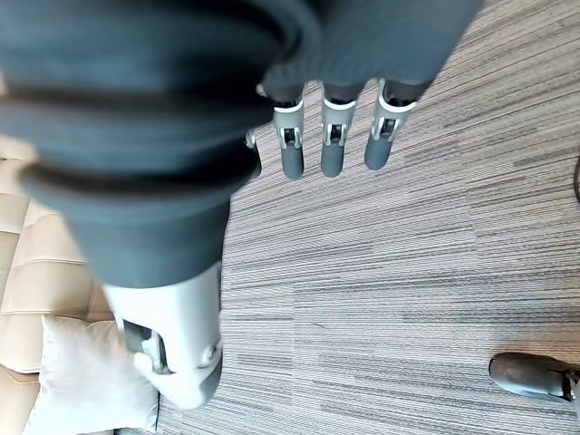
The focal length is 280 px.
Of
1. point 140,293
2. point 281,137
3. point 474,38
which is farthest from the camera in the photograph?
point 474,38

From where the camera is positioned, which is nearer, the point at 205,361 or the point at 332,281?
the point at 205,361

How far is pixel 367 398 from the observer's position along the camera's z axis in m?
0.630

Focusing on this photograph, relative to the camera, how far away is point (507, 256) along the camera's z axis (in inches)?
21.09

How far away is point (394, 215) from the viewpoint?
67.8 cm

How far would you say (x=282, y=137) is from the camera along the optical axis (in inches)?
5.70

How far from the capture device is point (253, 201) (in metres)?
0.986

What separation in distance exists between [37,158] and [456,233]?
68.6cm

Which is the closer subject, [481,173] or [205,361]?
[205,361]

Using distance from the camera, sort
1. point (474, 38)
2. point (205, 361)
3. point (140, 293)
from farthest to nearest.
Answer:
point (474, 38) → point (205, 361) → point (140, 293)

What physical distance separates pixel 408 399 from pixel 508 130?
581 mm

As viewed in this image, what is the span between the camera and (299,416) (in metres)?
0.716

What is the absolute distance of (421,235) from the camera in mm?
633

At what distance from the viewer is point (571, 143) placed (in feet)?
1.660

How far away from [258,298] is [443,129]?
66.0 centimetres

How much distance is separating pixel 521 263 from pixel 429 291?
0.166 metres

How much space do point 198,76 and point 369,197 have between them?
2.398 ft

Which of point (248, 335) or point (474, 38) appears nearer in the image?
point (474, 38)

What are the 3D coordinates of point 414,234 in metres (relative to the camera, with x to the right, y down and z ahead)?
(0.312, 0.007, 0.643)

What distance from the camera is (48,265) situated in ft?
3.454

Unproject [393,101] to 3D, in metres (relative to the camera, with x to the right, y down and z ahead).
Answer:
(0.046, -0.051, 0.112)

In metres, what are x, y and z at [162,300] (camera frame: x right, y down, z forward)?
(-0.025, 0.015, 0.063)

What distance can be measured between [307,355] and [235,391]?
284 millimetres
